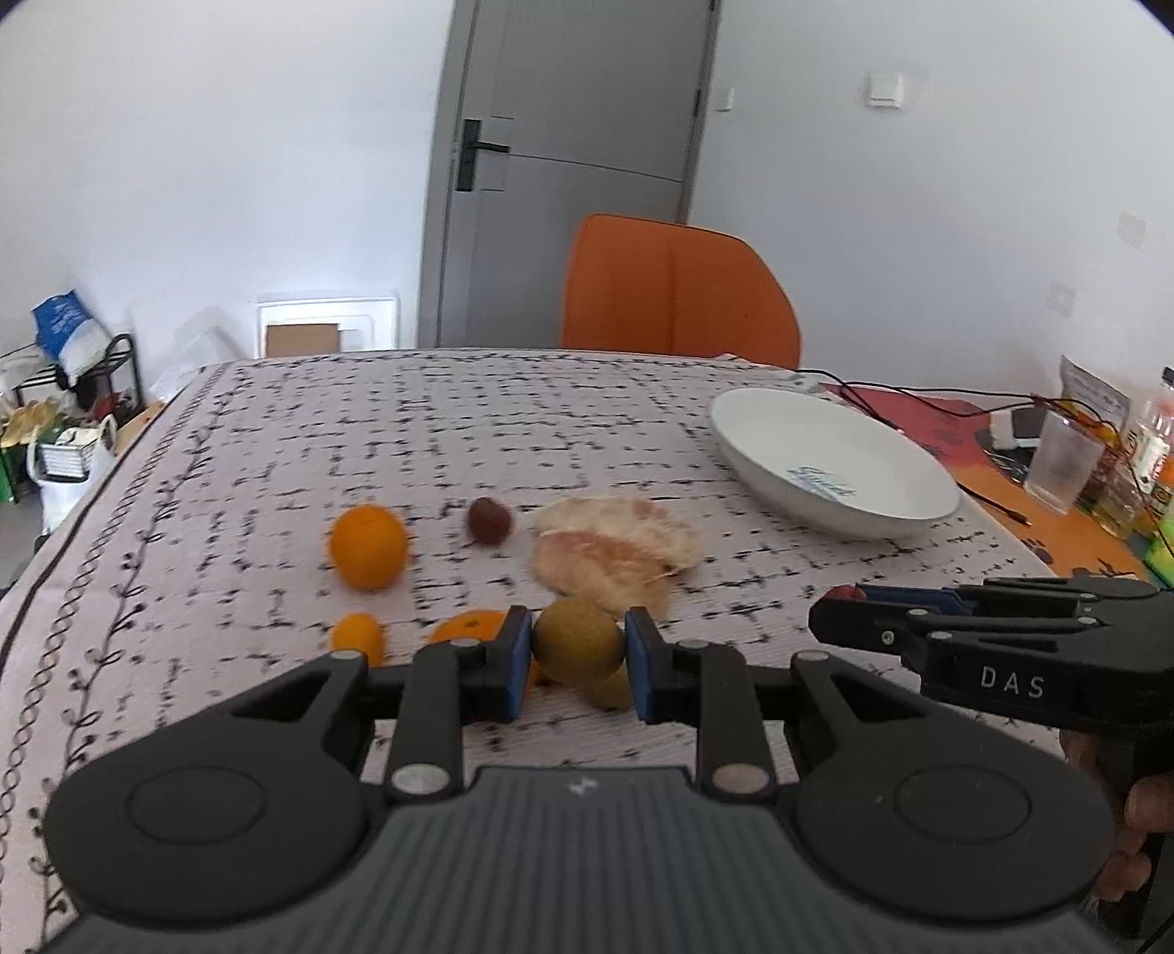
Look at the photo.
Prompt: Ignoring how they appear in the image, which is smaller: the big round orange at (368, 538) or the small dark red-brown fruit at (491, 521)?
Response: the small dark red-brown fruit

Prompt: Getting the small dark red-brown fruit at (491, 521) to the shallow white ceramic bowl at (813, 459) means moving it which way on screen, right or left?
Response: right

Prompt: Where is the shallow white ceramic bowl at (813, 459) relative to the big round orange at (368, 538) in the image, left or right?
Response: right

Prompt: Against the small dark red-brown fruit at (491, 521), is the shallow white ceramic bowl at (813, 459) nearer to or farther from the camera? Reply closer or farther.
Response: farther

